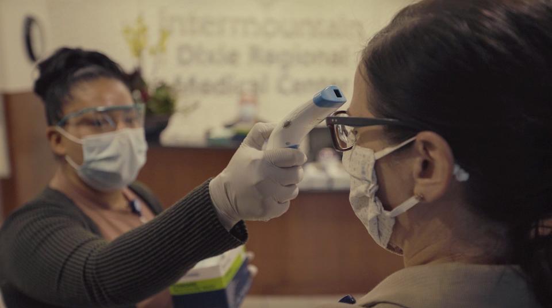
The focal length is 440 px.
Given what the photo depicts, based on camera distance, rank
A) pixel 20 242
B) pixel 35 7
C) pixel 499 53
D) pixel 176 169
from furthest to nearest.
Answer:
1. pixel 35 7
2. pixel 176 169
3. pixel 20 242
4. pixel 499 53

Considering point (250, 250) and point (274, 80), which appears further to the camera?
point (274, 80)

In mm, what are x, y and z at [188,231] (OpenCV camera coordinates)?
(-184, 162, 929)

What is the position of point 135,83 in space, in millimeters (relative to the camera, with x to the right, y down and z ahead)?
(-902, -458, 2852)

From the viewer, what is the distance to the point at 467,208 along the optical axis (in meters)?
0.71

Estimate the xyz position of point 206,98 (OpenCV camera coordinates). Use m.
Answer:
(-0.71, -0.57, 4.52)

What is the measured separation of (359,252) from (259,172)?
2253 mm

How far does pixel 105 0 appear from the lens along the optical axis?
171 inches

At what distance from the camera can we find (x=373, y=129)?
762 mm

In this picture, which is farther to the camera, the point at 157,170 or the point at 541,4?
the point at 157,170

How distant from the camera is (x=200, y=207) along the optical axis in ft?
3.08

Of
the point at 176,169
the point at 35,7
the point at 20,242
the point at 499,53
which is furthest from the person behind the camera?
the point at 35,7

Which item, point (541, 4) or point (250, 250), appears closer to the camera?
point (541, 4)

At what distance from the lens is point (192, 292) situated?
4.00 feet

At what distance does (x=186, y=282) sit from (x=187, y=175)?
179 centimetres

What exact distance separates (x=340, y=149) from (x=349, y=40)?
3.84 metres

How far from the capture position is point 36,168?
10.5ft

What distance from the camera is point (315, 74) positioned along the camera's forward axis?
14.9 ft

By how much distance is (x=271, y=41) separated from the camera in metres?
4.48

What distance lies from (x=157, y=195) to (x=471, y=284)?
102 inches

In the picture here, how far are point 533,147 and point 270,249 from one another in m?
2.46

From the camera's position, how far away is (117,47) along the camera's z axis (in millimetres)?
4438

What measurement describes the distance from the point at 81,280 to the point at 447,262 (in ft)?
2.54
